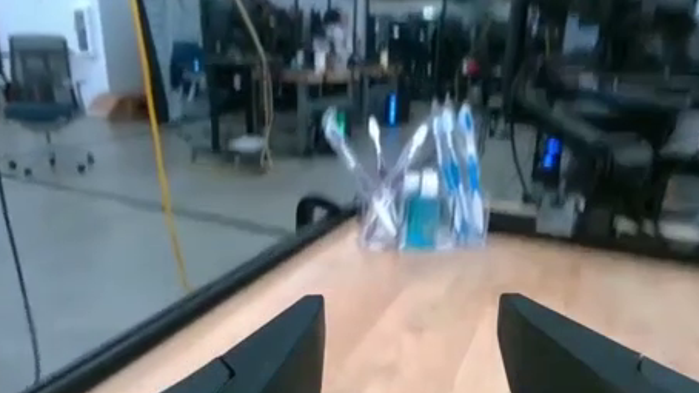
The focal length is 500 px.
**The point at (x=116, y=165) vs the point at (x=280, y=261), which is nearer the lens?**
The point at (x=280, y=261)

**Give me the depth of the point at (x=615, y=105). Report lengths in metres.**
About 0.69 m

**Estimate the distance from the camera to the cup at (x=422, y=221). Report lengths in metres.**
About 0.68 m

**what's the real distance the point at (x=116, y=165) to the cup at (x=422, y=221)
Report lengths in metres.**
About 4.45 m

